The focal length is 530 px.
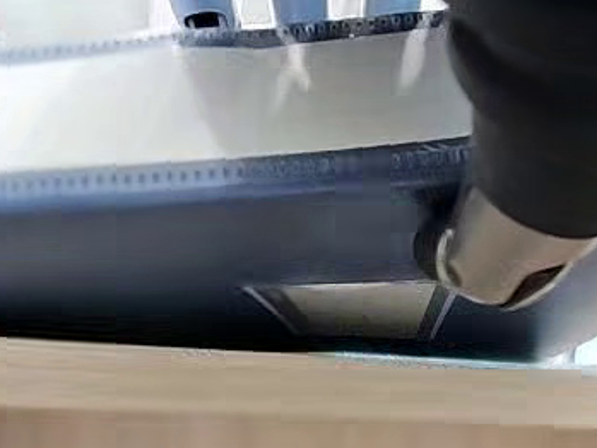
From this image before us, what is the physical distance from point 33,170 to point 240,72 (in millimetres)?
43

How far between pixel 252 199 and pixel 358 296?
0.06 m

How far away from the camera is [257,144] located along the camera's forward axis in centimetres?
10.3

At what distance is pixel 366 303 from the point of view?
0.16 metres

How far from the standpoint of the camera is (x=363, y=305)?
159 mm

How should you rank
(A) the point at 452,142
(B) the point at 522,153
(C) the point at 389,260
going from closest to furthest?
(B) the point at 522,153
(A) the point at 452,142
(C) the point at 389,260

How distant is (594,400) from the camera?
0.14 m

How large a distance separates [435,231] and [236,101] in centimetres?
4.8

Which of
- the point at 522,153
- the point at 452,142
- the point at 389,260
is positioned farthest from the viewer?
the point at 389,260

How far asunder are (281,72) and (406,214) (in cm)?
3.7

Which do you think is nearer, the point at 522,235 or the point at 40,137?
the point at 522,235

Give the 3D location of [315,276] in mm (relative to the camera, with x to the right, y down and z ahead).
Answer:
(5, 13, 136)

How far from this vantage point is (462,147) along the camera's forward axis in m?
0.10

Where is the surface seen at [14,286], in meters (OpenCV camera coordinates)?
(-0.070, 0.015, 0.143)

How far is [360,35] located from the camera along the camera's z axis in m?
0.11

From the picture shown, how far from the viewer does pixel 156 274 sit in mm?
134

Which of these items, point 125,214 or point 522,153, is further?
point 125,214

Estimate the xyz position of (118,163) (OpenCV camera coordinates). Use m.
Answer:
(-0.034, -0.012, 0.105)

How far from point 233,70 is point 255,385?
3.20 inches

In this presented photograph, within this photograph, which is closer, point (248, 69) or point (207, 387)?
point (248, 69)

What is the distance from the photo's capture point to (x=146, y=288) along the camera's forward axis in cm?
14.4

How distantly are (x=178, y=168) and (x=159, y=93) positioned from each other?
0.02 meters

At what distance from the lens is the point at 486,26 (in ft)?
0.20
